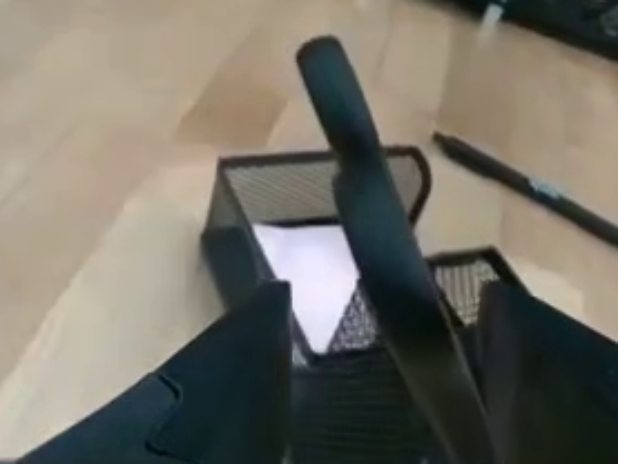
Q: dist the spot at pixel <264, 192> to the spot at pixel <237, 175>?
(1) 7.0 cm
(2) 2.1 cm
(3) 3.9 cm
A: (2) 2.1 cm
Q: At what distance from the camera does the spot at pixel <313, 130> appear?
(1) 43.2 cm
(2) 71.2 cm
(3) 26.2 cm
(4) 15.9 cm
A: (1) 43.2 cm
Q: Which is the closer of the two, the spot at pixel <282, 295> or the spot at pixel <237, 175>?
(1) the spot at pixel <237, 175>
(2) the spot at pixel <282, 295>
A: (2) the spot at pixel <282, 295>
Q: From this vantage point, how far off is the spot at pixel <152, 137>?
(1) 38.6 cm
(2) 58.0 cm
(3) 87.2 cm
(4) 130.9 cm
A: (1) 38.6 cm
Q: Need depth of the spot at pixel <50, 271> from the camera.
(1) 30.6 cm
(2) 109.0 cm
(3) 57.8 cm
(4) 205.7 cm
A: (1) 30.6 cm
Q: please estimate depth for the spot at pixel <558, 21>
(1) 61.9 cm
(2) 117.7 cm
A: (1) 61.9 cm
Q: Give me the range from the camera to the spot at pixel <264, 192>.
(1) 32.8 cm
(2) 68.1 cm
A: (1) 32.8 cm
